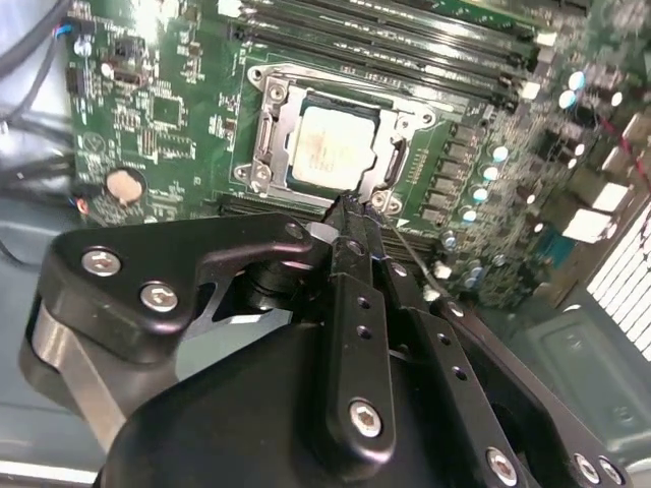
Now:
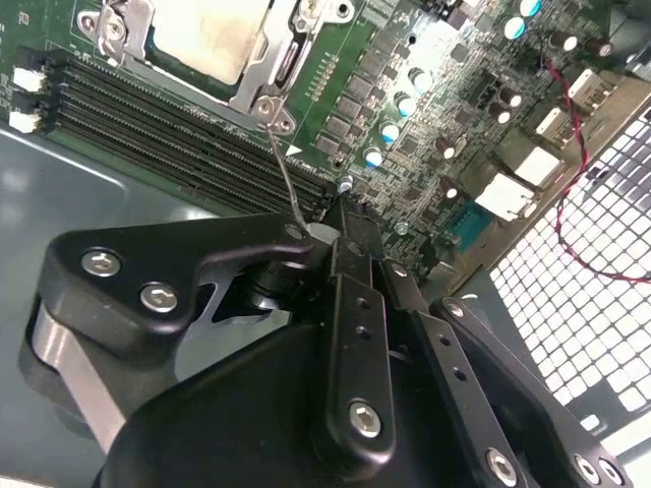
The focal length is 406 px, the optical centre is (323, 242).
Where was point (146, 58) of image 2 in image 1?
[288, 187]
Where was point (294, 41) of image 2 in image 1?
[395, 149]
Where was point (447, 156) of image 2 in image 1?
[529, 201]
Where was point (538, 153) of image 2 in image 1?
[608, 187]
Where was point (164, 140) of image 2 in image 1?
hidden
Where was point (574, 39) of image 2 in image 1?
[619, 94]
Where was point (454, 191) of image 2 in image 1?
[540, 225]
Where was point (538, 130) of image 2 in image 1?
[604, 166]
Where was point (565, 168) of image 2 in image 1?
[634, 193]
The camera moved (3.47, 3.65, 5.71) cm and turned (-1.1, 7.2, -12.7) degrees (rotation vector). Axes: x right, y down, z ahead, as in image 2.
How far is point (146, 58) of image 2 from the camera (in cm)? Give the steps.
In image 1: (288, 187)
Lens distortion: small
Without the rotation = (288, 187) rotated by (1.1, -7.2, 12.7) degrees = (250, 166)
Disparity in y = 166 - 58 = 108 px
Pixels from centre = 166 - 242 = -76 px
Depth = (focal length · move down - pixels from centre · move ahead) / disparity = (406 · 3.65 - (-76) · 5.71) / 108 = (1481.9 - (-433.96)) / 108 = 1915.86 / 108 = 17.7 cm
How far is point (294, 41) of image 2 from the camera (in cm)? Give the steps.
In image 1: (395, 149)
Lens distortion: small
Without the rotation = (395, 149) rotated by (1.1, -7.2, 12.7) degrees = (363, 155)
Disparity in y = 155 - 41 = 114 px
Pixels from centre = 155 - 242 = -87 px
Depth = (focal length · move down - pixels from centre · move ahead) / disparity = (406 · 3.65 - (-87) · 5.71) / 114 = (1481.9 - (-496.77)) / 114 = 1978.67 / 114 = 17.4 cm
